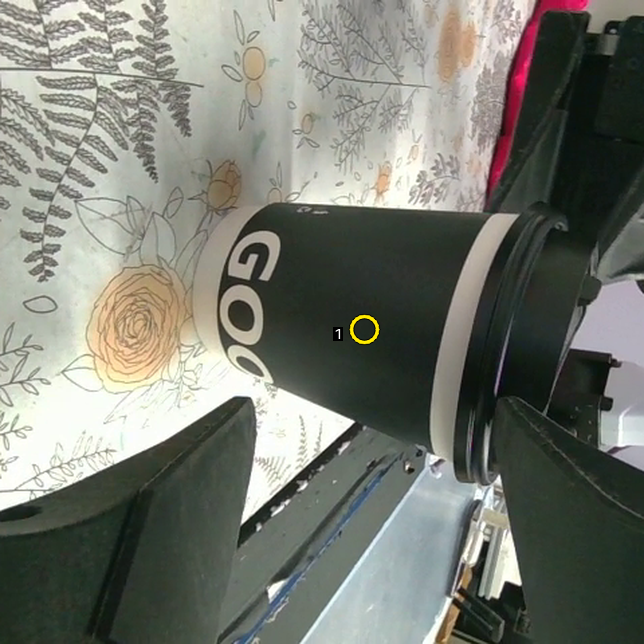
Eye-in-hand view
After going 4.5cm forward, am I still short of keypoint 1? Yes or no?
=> No.
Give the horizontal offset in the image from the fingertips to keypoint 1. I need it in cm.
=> Left: 0.4cm.
